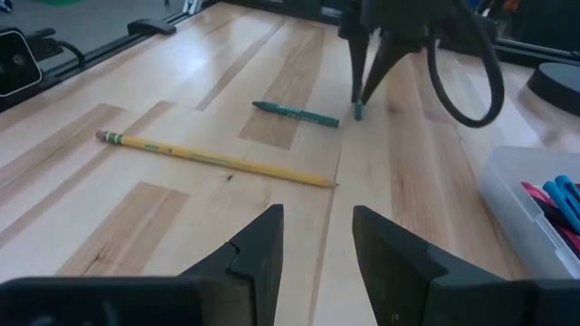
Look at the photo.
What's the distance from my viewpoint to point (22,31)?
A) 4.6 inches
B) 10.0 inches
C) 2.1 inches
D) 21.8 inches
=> B) 10.0 inches
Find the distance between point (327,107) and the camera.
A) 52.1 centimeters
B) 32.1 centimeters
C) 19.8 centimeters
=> B) 32.1 centimeters
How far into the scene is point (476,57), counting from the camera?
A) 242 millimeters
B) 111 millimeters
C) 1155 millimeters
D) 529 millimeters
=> D) 529 millimeters
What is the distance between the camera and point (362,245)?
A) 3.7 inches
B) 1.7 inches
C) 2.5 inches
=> A) 3.7 inches
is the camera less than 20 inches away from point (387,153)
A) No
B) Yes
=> B) Yes
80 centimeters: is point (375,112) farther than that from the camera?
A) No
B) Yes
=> A) No
